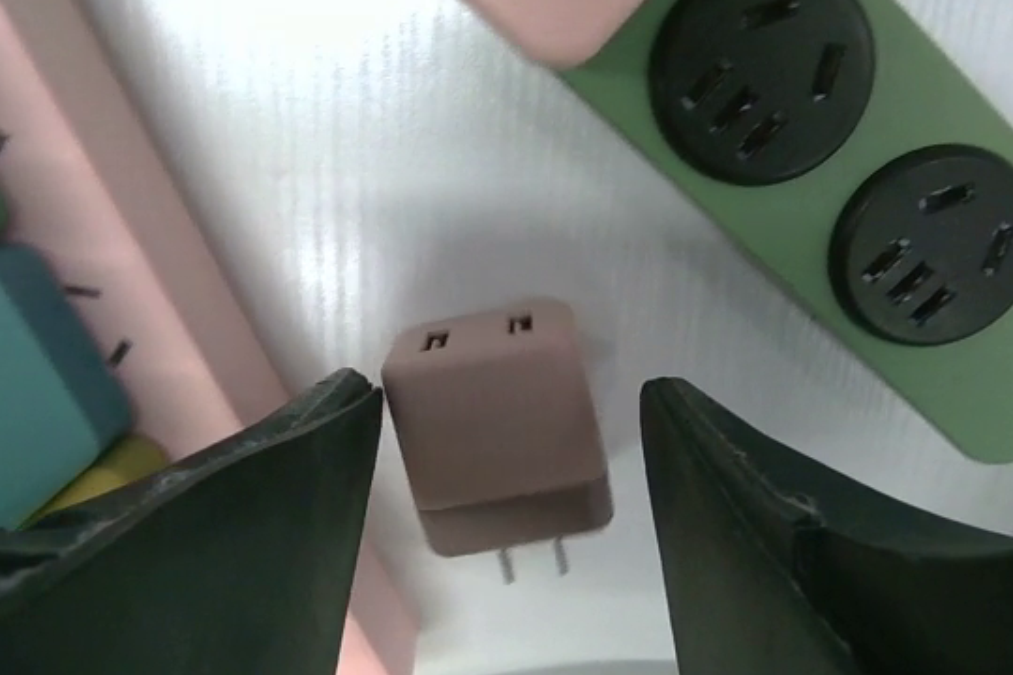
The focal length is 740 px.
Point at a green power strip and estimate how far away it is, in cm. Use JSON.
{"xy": [1002, 389], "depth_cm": 13.7}
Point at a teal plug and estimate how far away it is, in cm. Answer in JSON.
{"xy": [27, 404], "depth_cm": 11.7}
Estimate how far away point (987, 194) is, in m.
0.124
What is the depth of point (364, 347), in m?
0.166
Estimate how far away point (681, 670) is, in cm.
11.4
